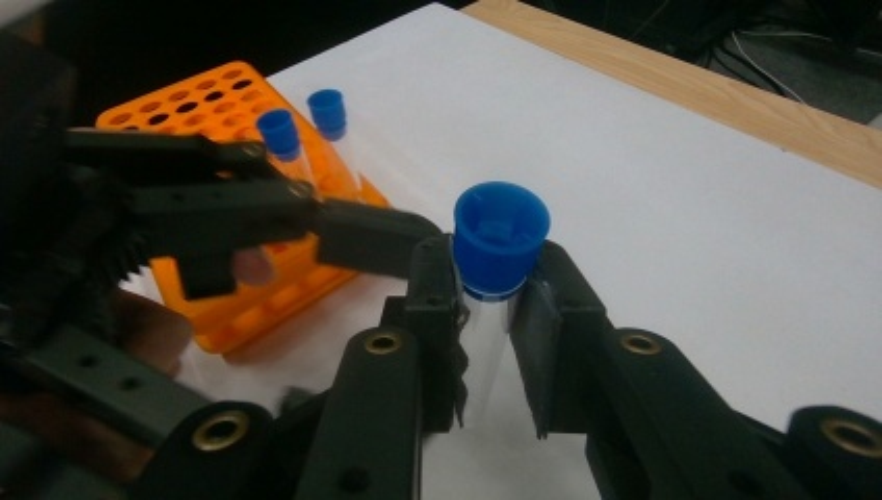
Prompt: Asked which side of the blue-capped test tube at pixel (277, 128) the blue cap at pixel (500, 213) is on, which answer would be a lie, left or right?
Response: left

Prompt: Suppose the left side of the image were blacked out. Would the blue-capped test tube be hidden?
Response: yes

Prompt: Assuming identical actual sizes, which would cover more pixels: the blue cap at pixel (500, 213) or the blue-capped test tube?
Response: the blue cap

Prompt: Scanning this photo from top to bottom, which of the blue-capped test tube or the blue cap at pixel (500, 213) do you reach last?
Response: the blue cap

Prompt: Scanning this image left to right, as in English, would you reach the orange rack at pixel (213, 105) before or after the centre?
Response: before

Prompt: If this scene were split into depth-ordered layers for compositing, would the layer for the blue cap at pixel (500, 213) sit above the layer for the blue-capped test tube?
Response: yes

